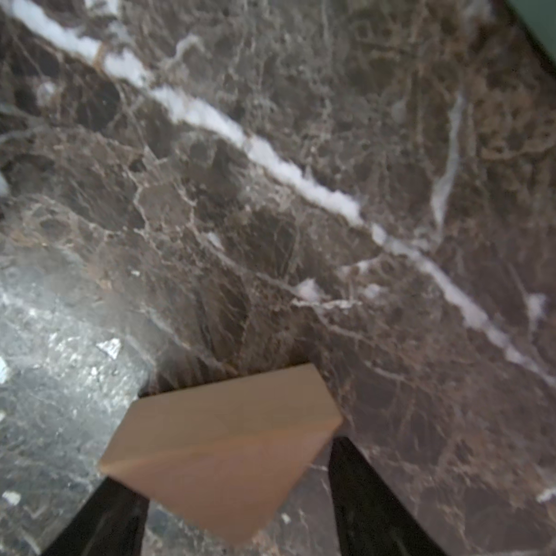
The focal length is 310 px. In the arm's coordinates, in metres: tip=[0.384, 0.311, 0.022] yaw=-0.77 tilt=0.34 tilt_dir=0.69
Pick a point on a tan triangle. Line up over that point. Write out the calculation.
Tan triangle: pixel (222, 448)
Spot straight below the gripper: (241, 437)
Gap right in the picture ≈ -0.007 m
Gap up in the picture ≈ 0.016 m (measured parallel to the ground, though from here the point appears below the landing spot)
Picture right, in the arm's axes = (cos(yaw), sin(yaw)) = (cos(-0.77), sin(-0.77)) = (0.718, -0.696)
Picture up, in the arm's axes = (-sin(yaw), cos(yaw)) = (0.696, 0.718)
Move = gap right · picture right + gap up · picture up = -0.007 · (0.718, -0.696) + 0.016 · (0.696, 0.718) = (0.006, 0.016) m
Goal = tip + move = (0.384, 0.311) + (0.006, 0.016) = (0.390, 0.327) m
Length of the move = √(0.006² + 0.016²) = 0.017 m
Lined up before moving (within 0.02 m)? 0.017 < 0.02, so yes
